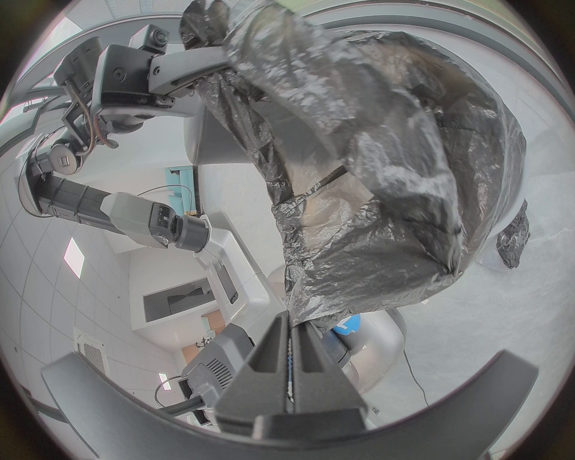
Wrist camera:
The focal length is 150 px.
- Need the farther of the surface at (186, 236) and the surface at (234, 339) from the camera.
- the surface at (186, 236)
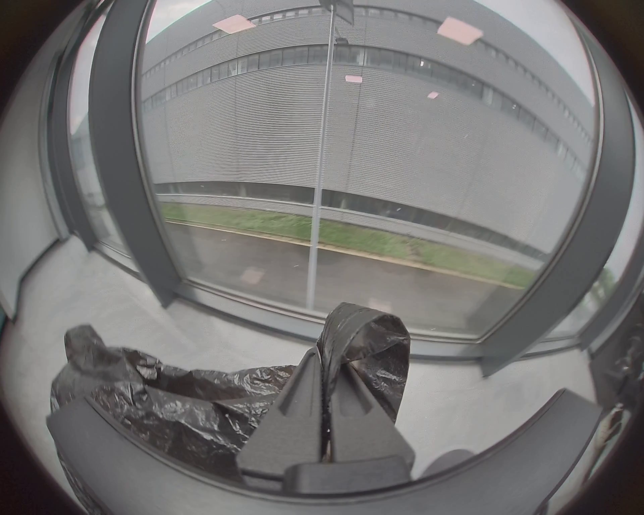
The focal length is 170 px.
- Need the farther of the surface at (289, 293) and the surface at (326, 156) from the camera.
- the surface at (289, 293)
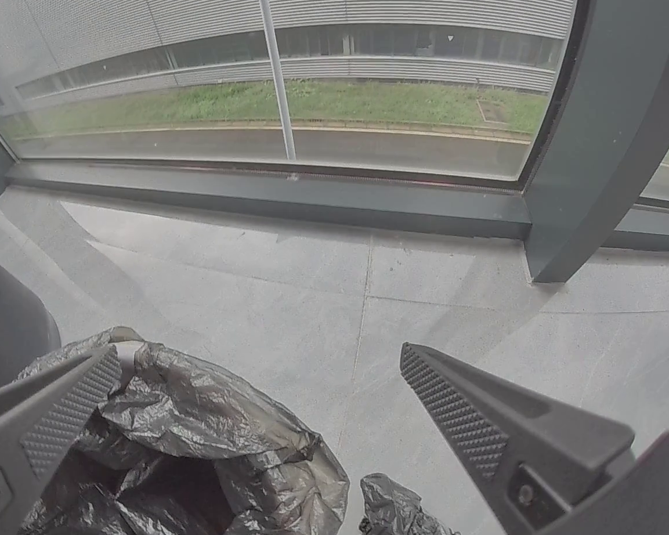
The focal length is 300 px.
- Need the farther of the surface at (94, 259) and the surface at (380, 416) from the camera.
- the surface at (94, 259)
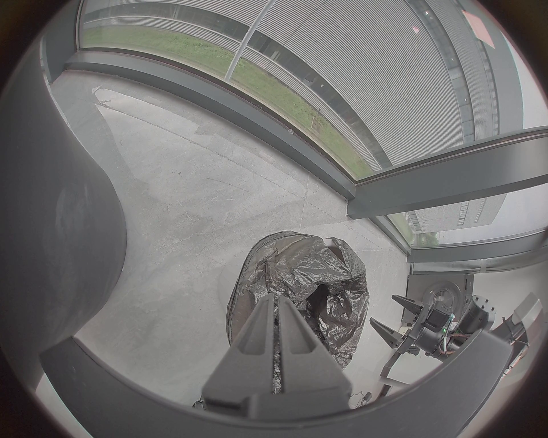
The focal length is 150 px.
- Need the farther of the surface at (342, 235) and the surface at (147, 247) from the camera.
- the surface at (342, 235)
